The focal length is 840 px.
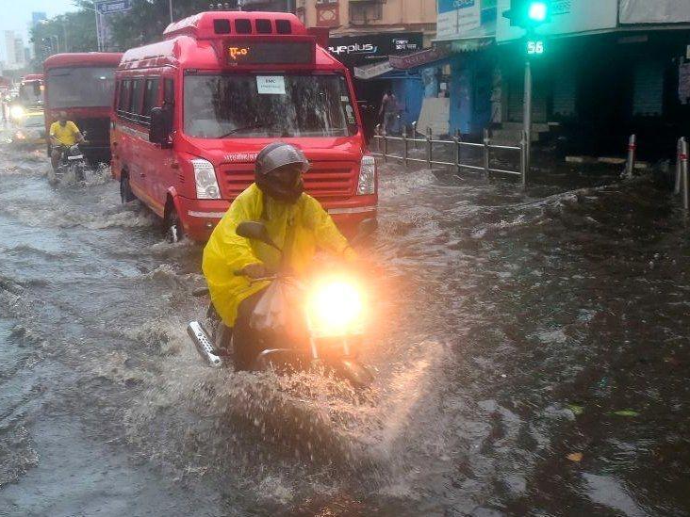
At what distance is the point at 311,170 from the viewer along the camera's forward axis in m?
9.61

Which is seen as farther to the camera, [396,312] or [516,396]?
[396,312]

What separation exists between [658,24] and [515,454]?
13.8 m

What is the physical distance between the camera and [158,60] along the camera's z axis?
11426 millimetres

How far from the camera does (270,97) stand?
33.3 ft

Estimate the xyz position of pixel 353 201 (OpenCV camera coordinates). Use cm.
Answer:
(10, -67, 995)

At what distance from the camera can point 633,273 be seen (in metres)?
9.04

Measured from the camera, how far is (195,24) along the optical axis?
10.8m

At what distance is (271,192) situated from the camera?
4.89 m

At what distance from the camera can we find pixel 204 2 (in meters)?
46.3

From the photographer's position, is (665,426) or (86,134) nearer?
(665,426)

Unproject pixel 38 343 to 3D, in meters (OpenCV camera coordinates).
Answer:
(-2.65, 0.73, 7.31)

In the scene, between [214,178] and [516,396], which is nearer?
[516,396]

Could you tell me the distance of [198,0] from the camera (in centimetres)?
4609

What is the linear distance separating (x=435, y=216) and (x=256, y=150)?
185 inches

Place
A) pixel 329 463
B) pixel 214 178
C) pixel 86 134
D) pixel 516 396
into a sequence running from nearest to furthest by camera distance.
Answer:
pixel 329 463
pixel 516 396
pixel 214 178
pixel 86 134

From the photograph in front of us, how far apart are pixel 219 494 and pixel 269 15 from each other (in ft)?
24.9

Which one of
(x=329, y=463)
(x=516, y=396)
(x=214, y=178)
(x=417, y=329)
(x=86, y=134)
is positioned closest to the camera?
(x=329, y=463)

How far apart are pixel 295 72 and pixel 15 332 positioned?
4.63 meters

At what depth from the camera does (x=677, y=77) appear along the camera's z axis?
17.9m

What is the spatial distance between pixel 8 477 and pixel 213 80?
21.0 feet

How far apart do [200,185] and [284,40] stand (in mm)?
2211

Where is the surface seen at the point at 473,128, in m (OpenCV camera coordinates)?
(4.33, -4.38, 28.06)
